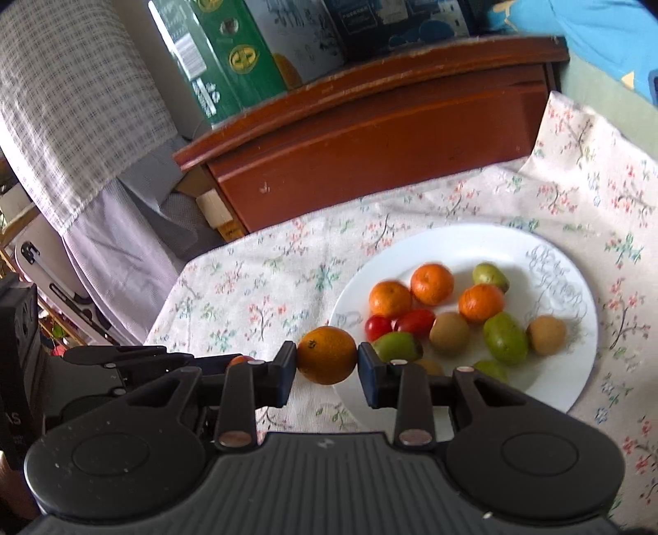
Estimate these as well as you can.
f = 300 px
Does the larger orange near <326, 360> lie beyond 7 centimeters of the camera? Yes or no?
yes
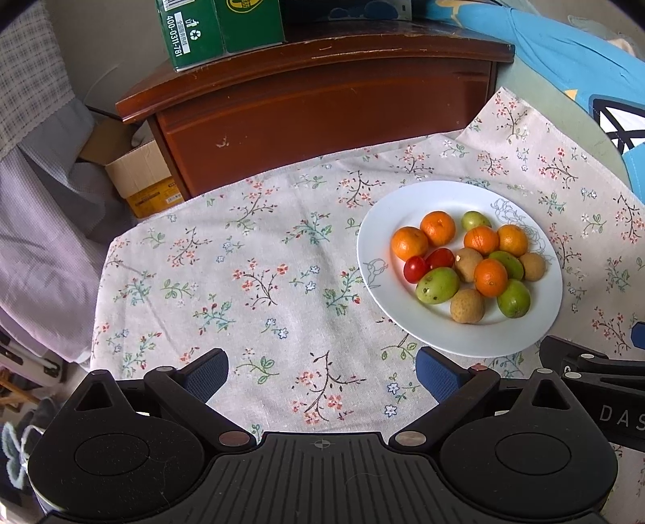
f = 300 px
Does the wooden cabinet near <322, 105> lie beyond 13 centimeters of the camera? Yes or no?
yes
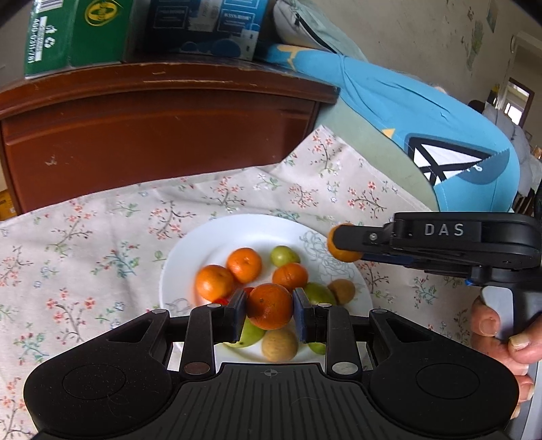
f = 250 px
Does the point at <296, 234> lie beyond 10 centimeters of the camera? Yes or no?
yes
